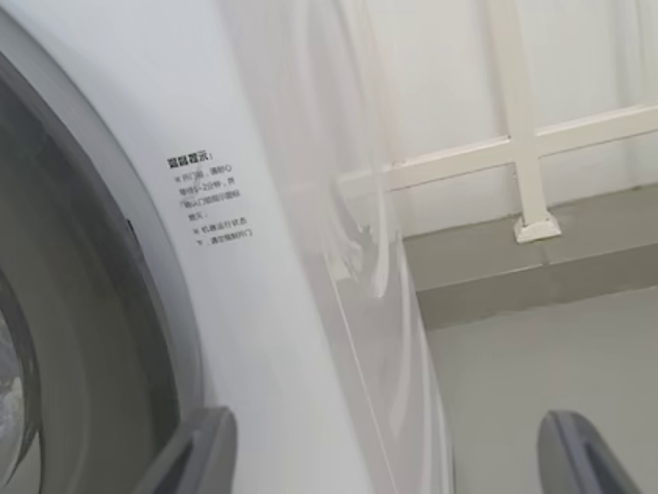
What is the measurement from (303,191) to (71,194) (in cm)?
12.4

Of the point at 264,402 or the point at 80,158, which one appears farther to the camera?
the point at 264,402

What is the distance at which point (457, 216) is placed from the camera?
1.42m

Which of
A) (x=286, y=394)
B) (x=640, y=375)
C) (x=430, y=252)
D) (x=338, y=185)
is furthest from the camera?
(x=430, y=252)

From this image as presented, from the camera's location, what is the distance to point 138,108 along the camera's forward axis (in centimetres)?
37.4

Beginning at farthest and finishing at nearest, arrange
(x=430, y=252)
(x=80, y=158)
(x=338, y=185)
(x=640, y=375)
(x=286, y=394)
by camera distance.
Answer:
1. (x=430, y=252)
2. (x=640, y=375)
3. (x=338, y=185)
4. (x=286, y=394)
5. (x=80, y=158)

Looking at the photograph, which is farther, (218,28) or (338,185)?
(338,185)

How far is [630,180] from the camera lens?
138.7 cm

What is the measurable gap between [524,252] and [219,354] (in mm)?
935

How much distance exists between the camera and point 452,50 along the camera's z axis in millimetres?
1320

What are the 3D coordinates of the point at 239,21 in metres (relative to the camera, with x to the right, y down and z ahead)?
(-0.041, -0.102, 0.375)

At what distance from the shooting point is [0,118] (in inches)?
13.09

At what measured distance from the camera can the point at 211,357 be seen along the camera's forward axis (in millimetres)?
417

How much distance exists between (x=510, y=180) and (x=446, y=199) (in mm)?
118

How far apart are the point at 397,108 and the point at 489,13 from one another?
208mm

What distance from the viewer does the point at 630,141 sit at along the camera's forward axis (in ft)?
4.47

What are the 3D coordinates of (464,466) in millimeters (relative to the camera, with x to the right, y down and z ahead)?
(163, 266, 907)

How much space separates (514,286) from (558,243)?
118mm

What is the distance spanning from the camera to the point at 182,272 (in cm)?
40.0

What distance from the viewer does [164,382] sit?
375mm

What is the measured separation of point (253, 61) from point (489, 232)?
41.07 inches

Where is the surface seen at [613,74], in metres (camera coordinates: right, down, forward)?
(0.462, -0.280, 1.291)

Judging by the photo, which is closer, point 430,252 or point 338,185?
point 338,185
